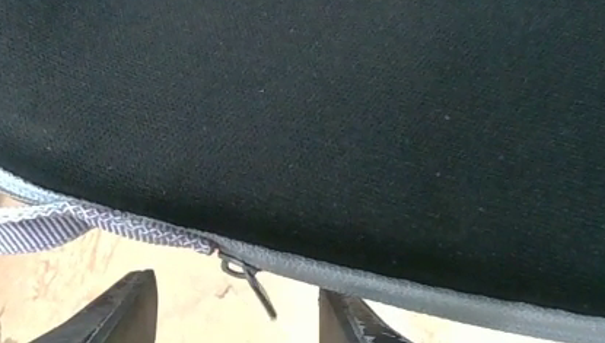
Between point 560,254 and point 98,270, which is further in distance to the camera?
point 98,270

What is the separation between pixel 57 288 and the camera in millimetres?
473

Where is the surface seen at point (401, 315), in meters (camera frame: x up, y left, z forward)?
(-0.093, -0.063, 0.406)

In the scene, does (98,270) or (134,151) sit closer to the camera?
(134,151)

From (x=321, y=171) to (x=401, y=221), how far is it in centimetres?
1.5

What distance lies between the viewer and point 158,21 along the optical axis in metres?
0.108

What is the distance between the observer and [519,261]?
0.332ft

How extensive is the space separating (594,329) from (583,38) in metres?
0.050

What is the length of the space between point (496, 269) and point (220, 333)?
34.8 centimetres

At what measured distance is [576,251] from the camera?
101 mm

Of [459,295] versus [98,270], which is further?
[98,270]

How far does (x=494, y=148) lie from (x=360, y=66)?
26 millimetres

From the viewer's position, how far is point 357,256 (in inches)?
4.08

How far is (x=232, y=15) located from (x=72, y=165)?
38 millimetres

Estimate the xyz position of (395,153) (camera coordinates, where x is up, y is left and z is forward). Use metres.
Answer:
(0.003, -0.015, 0.104)

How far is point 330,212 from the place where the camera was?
0.102 m

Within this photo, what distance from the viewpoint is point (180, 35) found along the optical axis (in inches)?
4.24

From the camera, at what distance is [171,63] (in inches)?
4.17

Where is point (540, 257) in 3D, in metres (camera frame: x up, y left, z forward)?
(-0.014, -0.037, 0.101)

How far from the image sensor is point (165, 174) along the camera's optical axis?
101 mm
